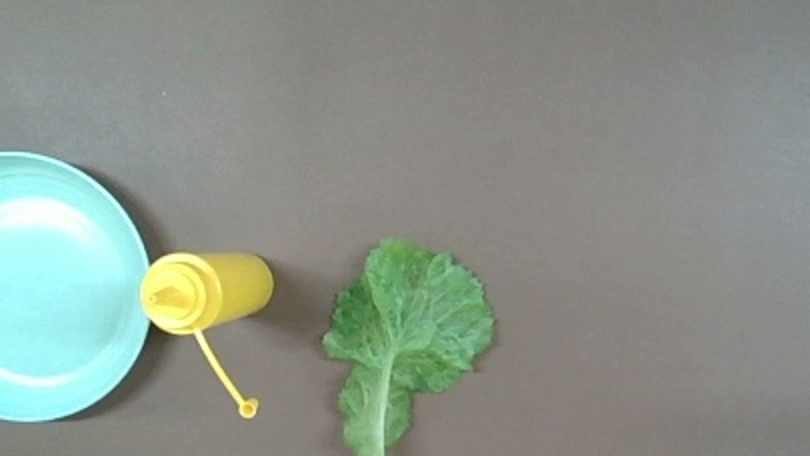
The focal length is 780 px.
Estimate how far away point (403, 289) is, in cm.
57.1
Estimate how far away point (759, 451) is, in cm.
59.6
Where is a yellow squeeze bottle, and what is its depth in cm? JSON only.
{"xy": [207, 289], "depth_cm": 44.3}
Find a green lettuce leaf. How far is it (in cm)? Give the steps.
Pixel: (407, 339)
Endpoints: (341, 410), (458, 263)
Size in the image = √((458 - 341)² + (410 - 263)²) = 188 px
True size ≈ 14.2 cm
Distance from the camera = focal length · true size / size in the image = 780 · 14.2 / 188 = 58.9 cm
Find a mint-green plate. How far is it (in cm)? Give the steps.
Pixel: (15, 285)
Endpoints: (16, 153), (16, 421)
Size in the image = 421 - 153 = 268 px
True size ≈ 19.8 cm
Distance from the camera = focal length · true size / size in the image = 780 · 19.8 / 268 = 57.6 cm
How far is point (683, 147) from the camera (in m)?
0.57
